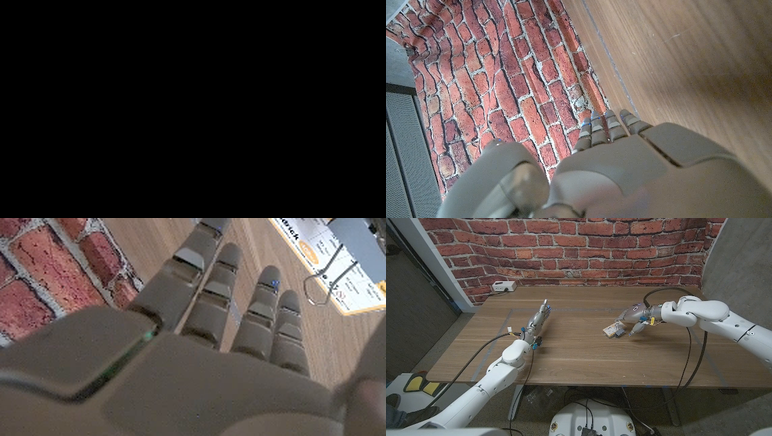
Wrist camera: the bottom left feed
The camera sees the point at x=52, y=304 at a depth of 530 mm.
The camera is separated from the little grey metal paper clamp near x=363, y=246 by 169 mm.
The distance of the point at x=8, y=271 from the little grey metal paper clamp near x=363, y=246 is about 467 mm.
